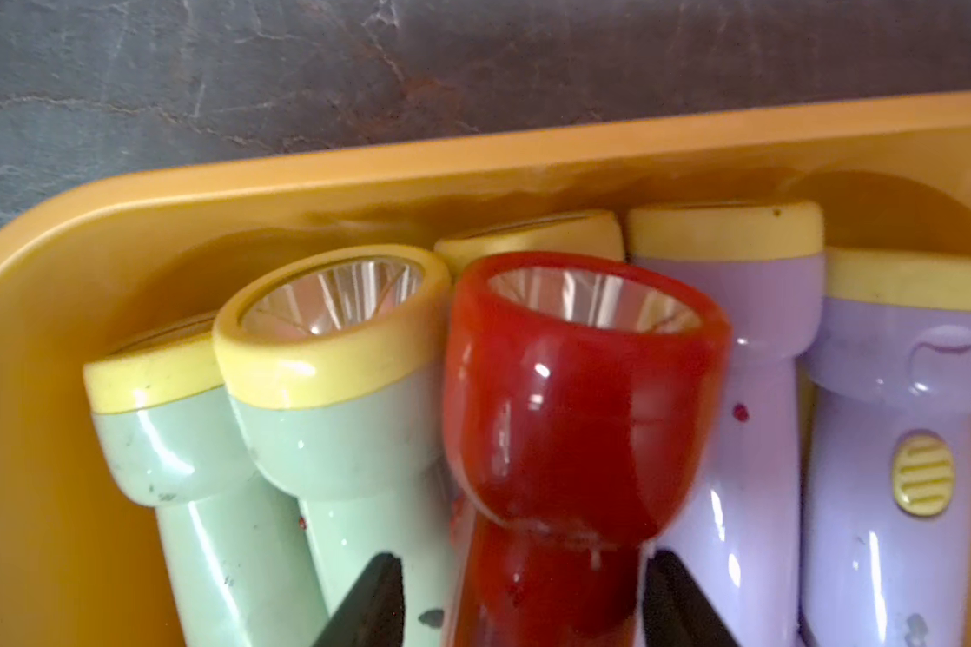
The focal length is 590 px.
**Question:** side-to-side offset of the red flashlight near (x=586, y=356) from fingertips
**Answer:** 0.4 inches right to line up with the red flashlight near (x=586, y=356).

**Question:** Estimate the camera's range to the red flashlight near (x=586, y=356).
**Answer:** Around 3.1 inches.

**Question:** In the picture from the camera on the wrist, what's the up/down difference between the red flashlight near (x=586, y=356) and the gripper's direction line?
**Answer:** Moving 1.6 inches up aligns it.

